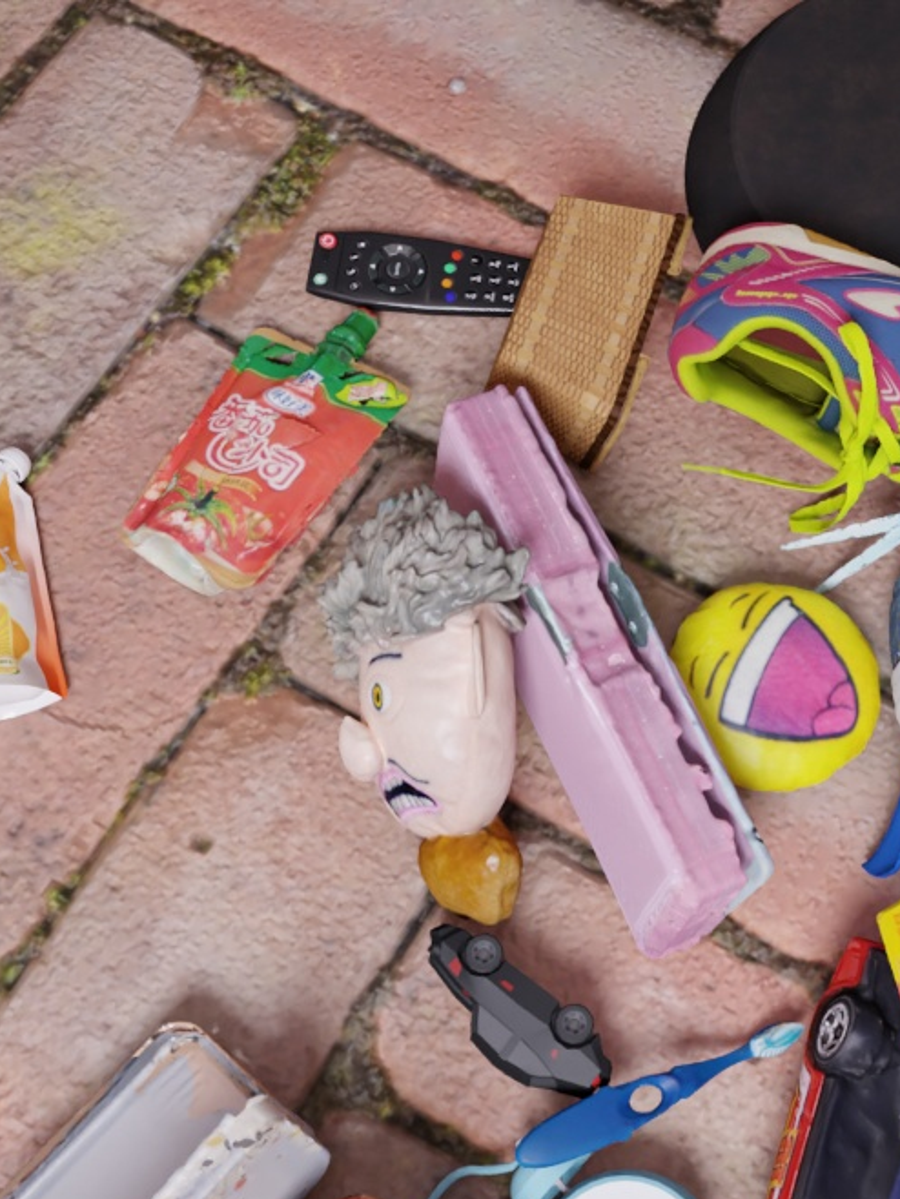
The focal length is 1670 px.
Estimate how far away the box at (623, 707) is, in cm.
68.4
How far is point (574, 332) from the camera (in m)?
0.718
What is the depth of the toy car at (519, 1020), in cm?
65.6
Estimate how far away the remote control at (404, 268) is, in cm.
79.0
